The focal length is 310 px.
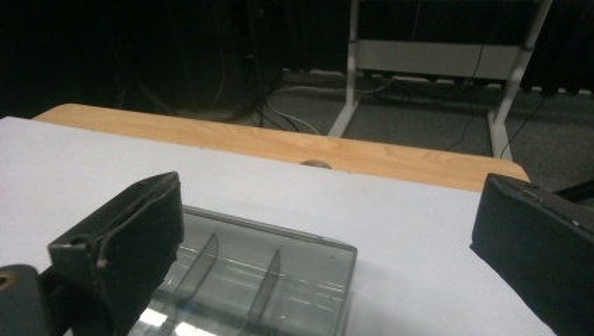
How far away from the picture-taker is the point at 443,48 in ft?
4.660

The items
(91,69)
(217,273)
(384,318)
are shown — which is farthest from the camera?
(91,69)

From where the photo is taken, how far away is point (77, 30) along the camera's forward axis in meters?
1.162

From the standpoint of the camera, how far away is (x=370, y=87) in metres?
1.927

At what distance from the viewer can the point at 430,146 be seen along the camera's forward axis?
4.748ft

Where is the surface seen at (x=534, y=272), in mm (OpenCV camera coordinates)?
(56, 25, 71)

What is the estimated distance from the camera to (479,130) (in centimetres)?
152.3

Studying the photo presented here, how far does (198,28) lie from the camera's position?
1.403 metres

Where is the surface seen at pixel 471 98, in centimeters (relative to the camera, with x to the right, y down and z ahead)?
(103.0, -40.8, 178.5)

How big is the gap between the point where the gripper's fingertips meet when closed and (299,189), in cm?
22.4

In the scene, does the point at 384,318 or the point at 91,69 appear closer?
the point at 384,318

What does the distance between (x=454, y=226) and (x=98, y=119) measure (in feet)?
1.901

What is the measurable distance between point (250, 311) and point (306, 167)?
182mm

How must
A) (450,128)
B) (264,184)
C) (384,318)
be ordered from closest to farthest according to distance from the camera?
(384,318), (264,184), (450,128)

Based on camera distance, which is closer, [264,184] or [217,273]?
[217,273]

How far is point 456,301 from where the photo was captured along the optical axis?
0.744ft

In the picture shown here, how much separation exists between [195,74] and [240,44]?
27.7 cm

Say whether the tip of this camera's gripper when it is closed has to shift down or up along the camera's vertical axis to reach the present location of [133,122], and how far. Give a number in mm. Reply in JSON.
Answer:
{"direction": "up", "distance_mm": 85}

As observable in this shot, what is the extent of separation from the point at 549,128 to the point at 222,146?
1.797m

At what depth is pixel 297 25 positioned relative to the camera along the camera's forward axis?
2.029 metres

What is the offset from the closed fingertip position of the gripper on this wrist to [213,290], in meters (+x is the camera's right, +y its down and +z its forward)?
(-0.076, 0.093, 0.134)

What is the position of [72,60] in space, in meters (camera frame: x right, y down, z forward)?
(-0.846, -0.403, 1.139)

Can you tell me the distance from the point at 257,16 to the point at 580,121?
1765 mm

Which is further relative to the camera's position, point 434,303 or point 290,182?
point 290,182

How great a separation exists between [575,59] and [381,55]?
1.094 m

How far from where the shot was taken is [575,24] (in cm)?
156.3

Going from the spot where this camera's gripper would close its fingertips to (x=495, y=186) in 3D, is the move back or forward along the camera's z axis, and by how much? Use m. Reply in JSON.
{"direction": "back", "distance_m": 0.031}
